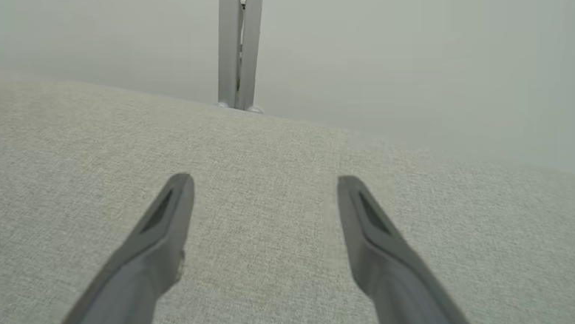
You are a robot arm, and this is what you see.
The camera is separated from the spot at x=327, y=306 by 22.1 cm.
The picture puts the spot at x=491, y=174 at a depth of 39.0 cm.
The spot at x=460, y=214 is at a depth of 31.7 cm.
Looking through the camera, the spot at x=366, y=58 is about 67.8 cm away.
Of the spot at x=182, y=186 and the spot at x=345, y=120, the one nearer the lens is the spot at x=182, y=186.
